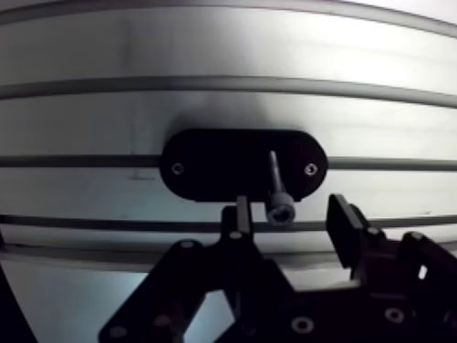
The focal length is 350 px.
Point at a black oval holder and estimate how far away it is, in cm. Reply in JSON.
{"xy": [208, 166], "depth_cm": 20.8}
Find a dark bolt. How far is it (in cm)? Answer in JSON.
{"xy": [279, 205], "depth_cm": 17.3}
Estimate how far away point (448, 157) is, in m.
0.225
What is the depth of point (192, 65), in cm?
19.3
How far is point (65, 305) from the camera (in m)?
0.259
